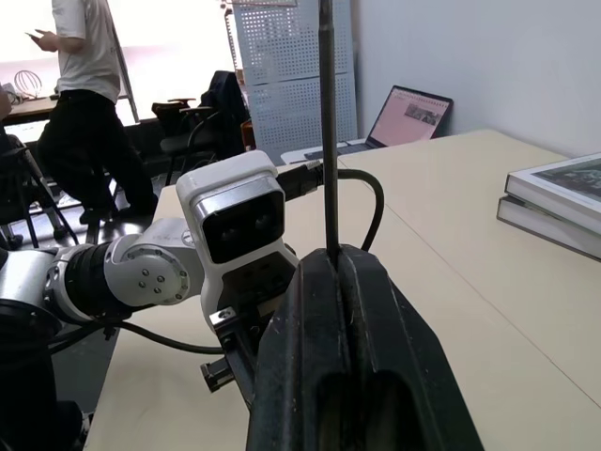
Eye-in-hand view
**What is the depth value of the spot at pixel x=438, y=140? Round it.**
84 centimeters.

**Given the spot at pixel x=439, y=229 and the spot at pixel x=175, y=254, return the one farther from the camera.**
The spot at pixel x=439, y=229.

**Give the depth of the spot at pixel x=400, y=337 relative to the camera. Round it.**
6 centimeters.

